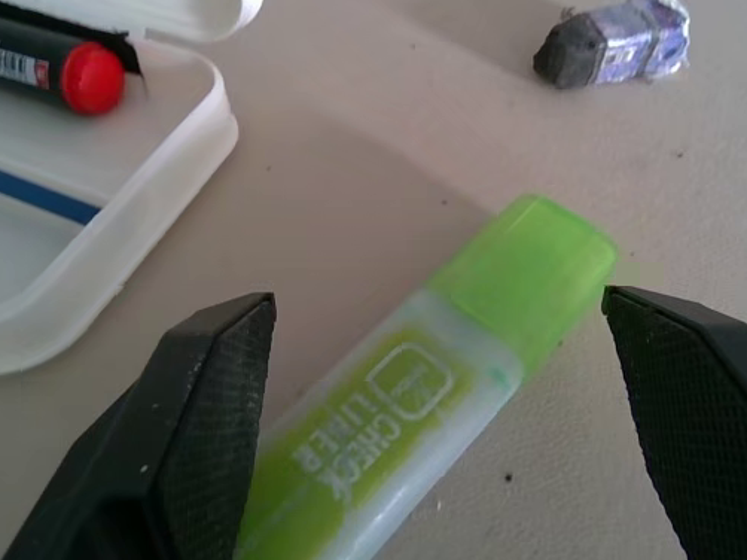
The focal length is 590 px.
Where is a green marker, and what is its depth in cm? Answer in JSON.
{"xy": [433, 365], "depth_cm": 10.1}
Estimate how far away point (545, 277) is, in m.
0.113
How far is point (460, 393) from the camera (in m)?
0.099
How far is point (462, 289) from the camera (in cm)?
11.1
